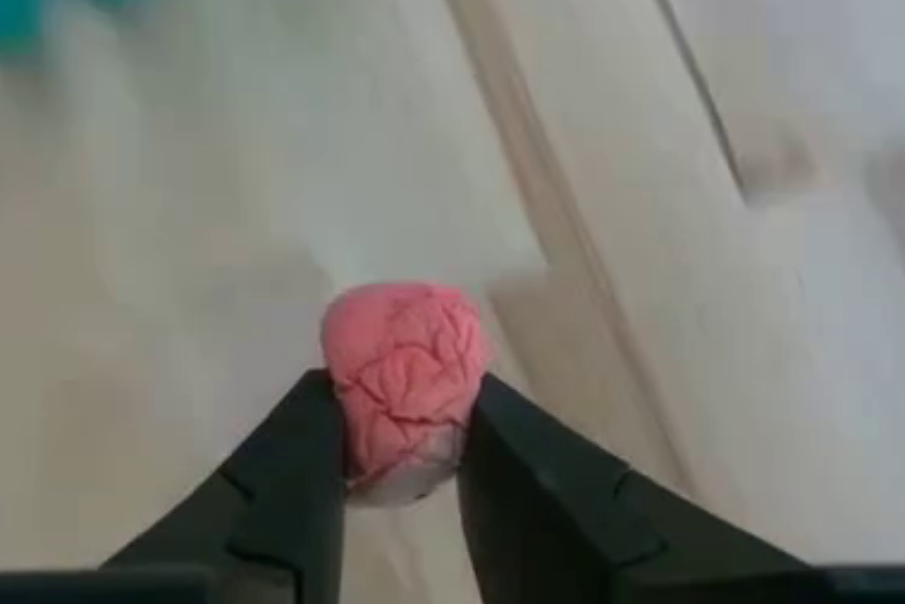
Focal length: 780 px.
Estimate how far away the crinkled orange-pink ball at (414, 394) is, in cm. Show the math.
Physical size ≈ 2.6 cm
Opposite edges: (394, 285), (431, 487)
Apparent size = sqrt((431 - 394)^2 + (487 - 285)^2) = 205 px
Distance from the camera = focal length * physical size / apparent size = 780 * 2.6 / 205 = 9.9 cm
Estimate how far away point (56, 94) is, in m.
0.174
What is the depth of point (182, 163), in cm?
17.0
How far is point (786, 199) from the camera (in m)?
0.163
